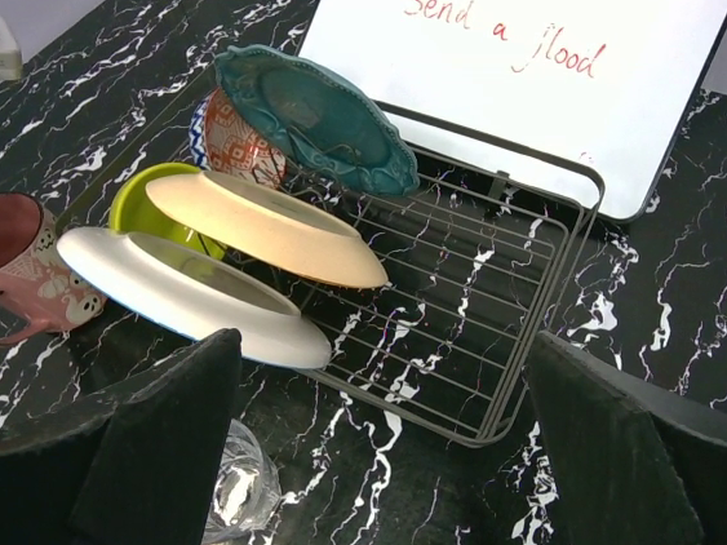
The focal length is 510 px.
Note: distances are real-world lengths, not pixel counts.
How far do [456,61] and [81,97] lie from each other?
0.507 metres

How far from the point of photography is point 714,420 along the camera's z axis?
7.9 cm

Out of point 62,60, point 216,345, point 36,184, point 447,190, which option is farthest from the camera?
point 62,60

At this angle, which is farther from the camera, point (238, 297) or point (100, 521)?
point (238, 297)

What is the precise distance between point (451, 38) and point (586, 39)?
5.47 inches

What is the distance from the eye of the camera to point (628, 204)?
490 mm

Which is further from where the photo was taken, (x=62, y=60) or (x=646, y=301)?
(x=62, y=60)

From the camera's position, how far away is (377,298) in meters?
0.496

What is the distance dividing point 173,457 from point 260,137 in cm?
47.9

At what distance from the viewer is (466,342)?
46.3 cm

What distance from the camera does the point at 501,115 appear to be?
524mm

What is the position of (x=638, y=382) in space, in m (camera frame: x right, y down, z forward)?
(0.055, 0.022, 0.098)

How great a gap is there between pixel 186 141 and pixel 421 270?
346mm

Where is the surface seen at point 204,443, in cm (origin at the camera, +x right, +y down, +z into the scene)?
(-3.8, 4.1, 12.2)

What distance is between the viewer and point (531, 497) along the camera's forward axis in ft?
1.284

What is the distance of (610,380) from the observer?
0.098 meters

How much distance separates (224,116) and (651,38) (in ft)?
1.405

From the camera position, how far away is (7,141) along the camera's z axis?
26.16 inches

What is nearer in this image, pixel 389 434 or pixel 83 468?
pixel 83 468

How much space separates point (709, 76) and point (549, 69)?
23.6 centimetres

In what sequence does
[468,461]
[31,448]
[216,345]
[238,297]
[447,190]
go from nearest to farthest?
[31,448], [216,345], [238,297], [468,461], [447,190]

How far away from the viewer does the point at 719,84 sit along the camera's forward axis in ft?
1.928

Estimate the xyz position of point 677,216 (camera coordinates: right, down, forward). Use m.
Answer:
(0.327, -0.059, 0.510)
